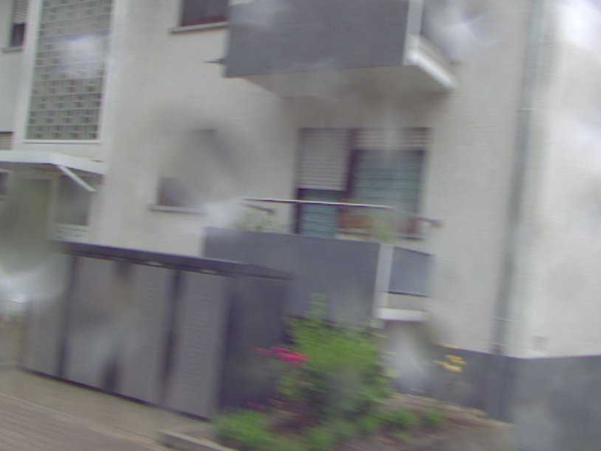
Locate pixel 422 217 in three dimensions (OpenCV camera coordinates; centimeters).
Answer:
(153, -9, 914)

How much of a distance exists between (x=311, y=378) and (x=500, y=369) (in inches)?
122

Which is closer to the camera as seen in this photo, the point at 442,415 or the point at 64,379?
the point at 64,379

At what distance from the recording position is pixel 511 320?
8.38m

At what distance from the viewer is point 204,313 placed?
639cm

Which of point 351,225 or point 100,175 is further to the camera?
point 100,175

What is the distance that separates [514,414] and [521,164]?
2.77 m

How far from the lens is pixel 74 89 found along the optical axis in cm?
1261

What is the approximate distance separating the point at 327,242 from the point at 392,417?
3.67m

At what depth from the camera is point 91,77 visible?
40.9 ft

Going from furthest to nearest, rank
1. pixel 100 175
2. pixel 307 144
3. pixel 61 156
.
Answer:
1. pixel 61 156
2. pixel 100 175
3. pixel 307 144

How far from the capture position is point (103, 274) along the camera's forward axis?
7.16 metres

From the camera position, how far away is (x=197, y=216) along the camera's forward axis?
11.5 m

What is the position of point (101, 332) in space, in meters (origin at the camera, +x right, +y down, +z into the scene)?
(-1.92, 0.99, 7.06)

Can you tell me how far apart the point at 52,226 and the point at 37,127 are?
1.82 m

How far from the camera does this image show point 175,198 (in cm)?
1295

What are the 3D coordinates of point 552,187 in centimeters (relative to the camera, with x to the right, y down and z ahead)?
(298, -43, 857)

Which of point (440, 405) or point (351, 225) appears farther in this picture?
point (351, 225)

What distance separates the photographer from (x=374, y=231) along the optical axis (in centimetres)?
848

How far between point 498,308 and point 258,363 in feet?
11.3

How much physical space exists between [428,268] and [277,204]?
2.67 meters

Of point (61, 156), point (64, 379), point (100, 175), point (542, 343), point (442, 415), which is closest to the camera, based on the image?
point (64, 379)

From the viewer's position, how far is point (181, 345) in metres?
6.48
